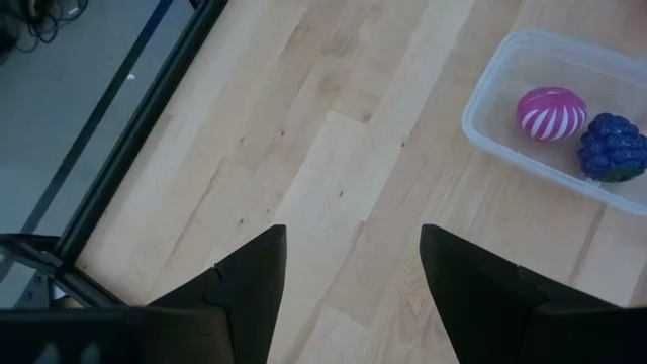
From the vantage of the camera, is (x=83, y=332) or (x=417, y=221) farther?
(x=417, y=221)

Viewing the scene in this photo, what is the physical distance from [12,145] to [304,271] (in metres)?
2.044

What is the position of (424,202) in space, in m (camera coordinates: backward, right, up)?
(-0.333, 0.100, -0.018)

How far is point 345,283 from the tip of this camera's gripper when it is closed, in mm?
237

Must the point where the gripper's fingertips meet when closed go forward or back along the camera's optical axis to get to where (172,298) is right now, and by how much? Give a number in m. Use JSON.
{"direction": "back", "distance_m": 0.049}

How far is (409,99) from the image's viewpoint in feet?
1.179

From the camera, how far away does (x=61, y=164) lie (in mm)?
1547

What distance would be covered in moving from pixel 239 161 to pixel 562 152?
1.115 feet

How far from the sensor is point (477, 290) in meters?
0.073

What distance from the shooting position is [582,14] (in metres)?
0.342

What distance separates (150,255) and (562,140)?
0.461 m

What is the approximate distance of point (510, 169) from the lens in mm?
324

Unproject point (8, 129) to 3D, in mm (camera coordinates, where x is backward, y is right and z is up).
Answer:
(-1660, -1626, 283)

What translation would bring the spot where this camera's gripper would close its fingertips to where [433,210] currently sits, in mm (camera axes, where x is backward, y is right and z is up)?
(-220, 98, -7)

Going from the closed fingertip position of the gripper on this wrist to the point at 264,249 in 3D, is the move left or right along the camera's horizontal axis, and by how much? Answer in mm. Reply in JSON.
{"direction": "left", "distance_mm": 26}

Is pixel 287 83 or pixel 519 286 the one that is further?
pixel 287 83

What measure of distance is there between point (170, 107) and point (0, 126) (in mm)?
1949

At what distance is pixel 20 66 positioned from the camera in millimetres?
1739

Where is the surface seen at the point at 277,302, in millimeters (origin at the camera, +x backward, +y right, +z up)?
(-93, -14, -33)

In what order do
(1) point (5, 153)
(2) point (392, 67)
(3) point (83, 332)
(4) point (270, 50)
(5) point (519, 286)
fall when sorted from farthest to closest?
1. (1) point (5, 153)
2. (4) point (270, 50)
3. (2) point (392, 67)
4. (5) point (519, 286)
5. (3) point (83, 332)

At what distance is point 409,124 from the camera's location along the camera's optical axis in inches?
13.92

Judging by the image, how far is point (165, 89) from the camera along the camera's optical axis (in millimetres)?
415

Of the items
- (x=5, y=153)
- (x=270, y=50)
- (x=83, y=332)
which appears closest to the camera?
(x=83, y=332)

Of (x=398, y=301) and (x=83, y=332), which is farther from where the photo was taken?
(x=398, y=301)

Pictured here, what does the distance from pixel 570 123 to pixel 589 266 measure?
13.0cm

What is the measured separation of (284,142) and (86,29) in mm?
1944

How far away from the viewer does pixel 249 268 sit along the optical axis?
0.074m
